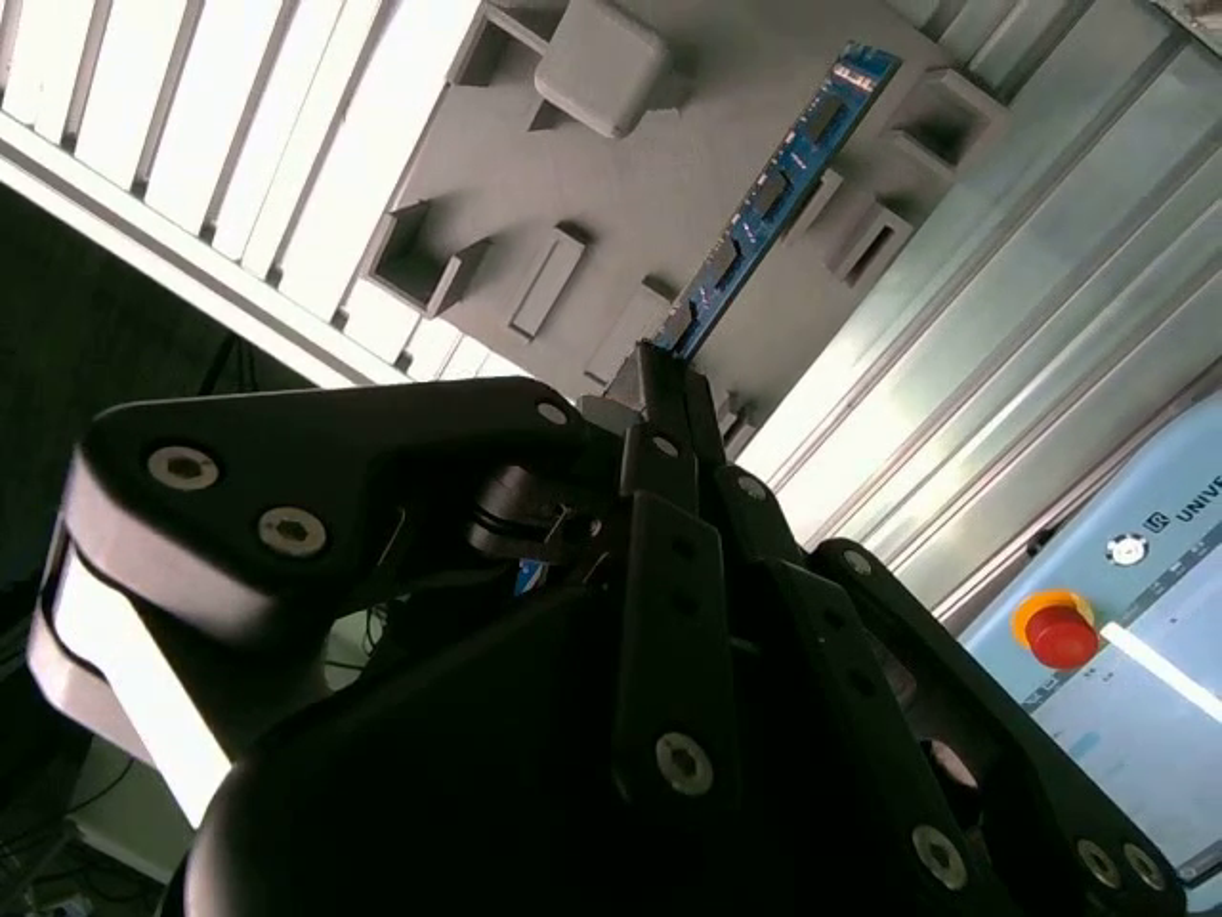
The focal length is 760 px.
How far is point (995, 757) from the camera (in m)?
0.095
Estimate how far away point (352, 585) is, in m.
0.074
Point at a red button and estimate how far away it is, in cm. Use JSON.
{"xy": [1062, 639], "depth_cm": 34.8}
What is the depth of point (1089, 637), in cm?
34.6
